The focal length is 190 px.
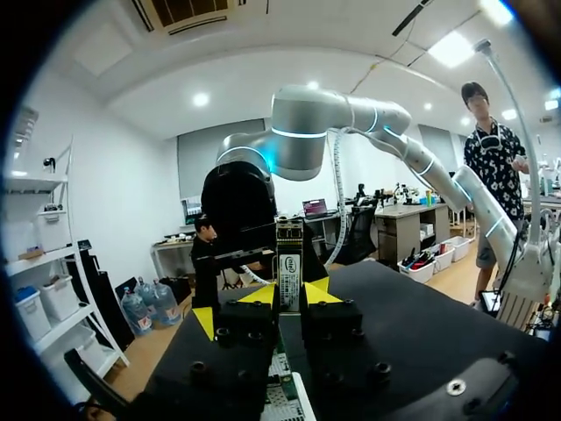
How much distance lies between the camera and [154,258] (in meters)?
2.14

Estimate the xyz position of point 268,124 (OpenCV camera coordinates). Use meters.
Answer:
(-0.354, -1.551, 2.924)

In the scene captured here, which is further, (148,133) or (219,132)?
(219,132)

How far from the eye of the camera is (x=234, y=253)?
19.2 centimetres

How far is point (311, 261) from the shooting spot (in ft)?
0.54

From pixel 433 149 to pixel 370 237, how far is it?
10.750 ft

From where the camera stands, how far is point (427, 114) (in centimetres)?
260.9

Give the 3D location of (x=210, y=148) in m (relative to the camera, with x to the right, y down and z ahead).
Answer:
(-1.377, -1.158, 2.896)

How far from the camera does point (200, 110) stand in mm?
2100

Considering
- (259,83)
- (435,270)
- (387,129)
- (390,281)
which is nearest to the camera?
(387,129)

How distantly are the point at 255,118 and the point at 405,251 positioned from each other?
2.99 m

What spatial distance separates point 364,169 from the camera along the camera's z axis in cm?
305.7

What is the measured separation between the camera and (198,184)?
294.3 cm

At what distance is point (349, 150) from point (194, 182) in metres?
2.82

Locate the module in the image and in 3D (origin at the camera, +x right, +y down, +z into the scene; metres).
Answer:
[289, 264], at (0.000, 0.027, 0.099)

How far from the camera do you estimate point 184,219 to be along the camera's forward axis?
301.9 centimetres

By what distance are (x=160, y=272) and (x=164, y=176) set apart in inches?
64.82

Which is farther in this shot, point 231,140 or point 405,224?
point 405,224
